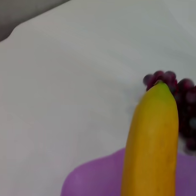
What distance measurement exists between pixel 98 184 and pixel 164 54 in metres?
0.31

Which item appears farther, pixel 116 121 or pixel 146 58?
pixel 146 58

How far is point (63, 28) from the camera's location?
0.52 metres

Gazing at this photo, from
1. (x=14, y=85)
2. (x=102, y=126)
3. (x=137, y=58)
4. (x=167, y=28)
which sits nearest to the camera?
(x=102, y=126)

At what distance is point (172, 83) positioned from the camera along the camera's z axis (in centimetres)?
33.8

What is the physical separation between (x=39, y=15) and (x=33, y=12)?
1.9 cm

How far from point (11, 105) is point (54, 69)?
0.331ft

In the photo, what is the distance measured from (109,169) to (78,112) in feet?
0.45

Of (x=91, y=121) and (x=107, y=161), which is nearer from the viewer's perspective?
(x=107, y=161)

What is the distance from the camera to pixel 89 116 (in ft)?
1.19

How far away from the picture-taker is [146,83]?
1.124ft

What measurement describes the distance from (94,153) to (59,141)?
0.05 metres

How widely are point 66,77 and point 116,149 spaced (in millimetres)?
153

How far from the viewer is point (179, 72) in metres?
0.44

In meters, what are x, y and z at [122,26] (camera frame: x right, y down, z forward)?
(0.051, -0.149, 0.536)

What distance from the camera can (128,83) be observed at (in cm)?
41.4

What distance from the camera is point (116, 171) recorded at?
9.61 inches

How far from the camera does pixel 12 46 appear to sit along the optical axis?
0.47m

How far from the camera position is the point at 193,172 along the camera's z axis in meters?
0.25

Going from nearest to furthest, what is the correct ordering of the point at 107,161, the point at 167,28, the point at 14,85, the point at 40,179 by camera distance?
the point at 107,161
the point at 40,179
the point at 14,85
the point at 167,28

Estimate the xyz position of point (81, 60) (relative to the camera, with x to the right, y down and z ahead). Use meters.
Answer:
(-0.030, -0.065, 0.450)

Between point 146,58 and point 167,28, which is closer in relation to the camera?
point 146,58

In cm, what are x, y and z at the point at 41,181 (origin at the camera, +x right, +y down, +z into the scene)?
(-6.4, 9.6, 29.0)
